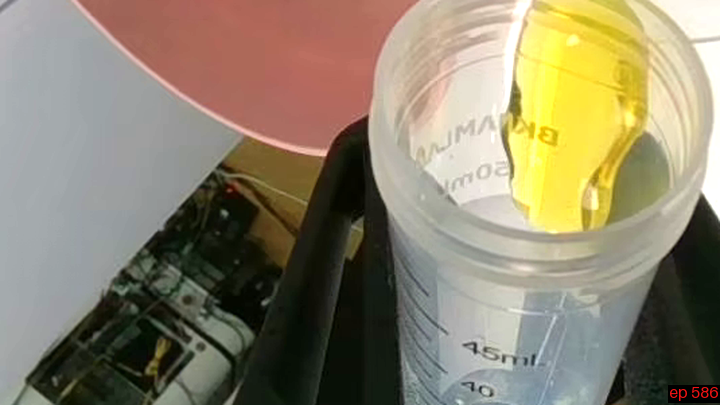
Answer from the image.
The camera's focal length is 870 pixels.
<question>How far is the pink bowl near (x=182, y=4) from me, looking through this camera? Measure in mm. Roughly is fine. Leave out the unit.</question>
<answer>270</answer>
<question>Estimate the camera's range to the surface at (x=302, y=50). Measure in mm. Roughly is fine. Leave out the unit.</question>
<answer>263</answer>
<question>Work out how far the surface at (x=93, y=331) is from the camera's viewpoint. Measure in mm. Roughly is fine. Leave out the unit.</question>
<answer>2649</answer>
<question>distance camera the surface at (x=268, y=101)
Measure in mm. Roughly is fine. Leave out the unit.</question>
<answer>259</answer>
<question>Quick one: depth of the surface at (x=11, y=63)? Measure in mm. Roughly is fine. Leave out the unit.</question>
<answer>437</answer>
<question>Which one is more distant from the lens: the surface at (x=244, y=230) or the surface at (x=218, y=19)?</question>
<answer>surface at (x=244, y=230)</answer>
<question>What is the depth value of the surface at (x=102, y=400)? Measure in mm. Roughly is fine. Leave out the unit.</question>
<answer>2594</answer>
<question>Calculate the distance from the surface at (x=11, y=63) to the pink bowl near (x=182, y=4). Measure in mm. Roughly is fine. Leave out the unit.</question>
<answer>203</answer>
